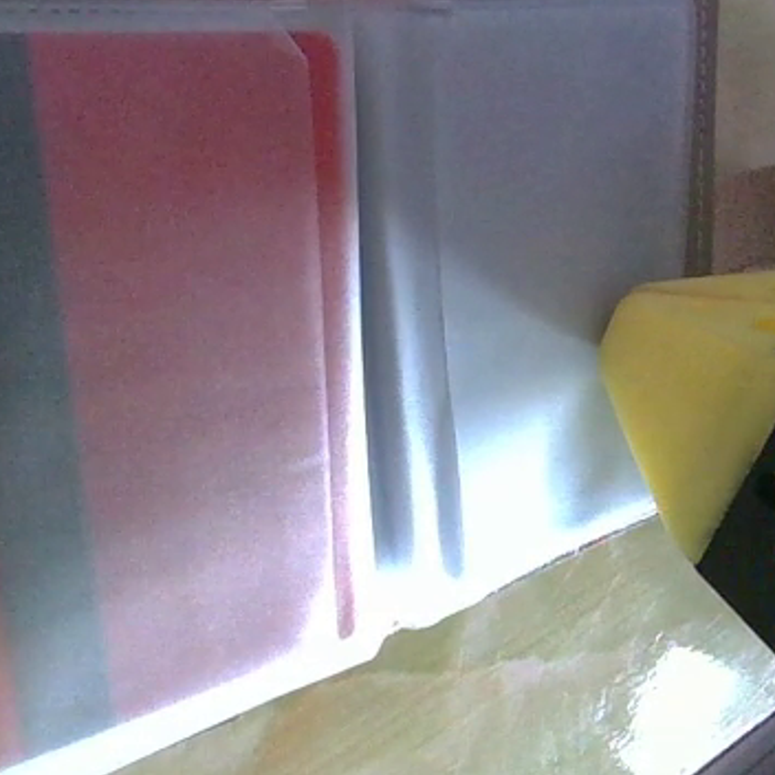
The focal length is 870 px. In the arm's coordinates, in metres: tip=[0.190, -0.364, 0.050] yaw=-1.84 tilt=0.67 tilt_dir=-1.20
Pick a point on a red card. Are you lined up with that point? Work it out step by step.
Red card: pixel (170, 401)
Spot straight below the gripper: (276, 487)
Error right in the image ≈ -0.014 m
Error up in the image ≈ 0.014 m
Image right, in the arm's axes = (cos(yaw), sin(yaw)) = (cos(-1.84), sin(-1.84)) = (-0.266, -0.964)
Image up, in the arm's axes = (-sin(yaw), cos(yaw)) = (0.964, -0.266)
Move = error right × image right + error up × image up = -0.014 × (-0.266, -0.964) + 0.014 × (0.964, -0.266) = (0.017, 0.010) m
Target = tip + move = (0.190, -0.364) + (0.017, 0.010) = (0.207, -0.354) m
Distance to move = √(0.017² + 0.010²) = 0.01972 m
Lined up (within 0.02 m)? 0.01972 < 0.02, so yes
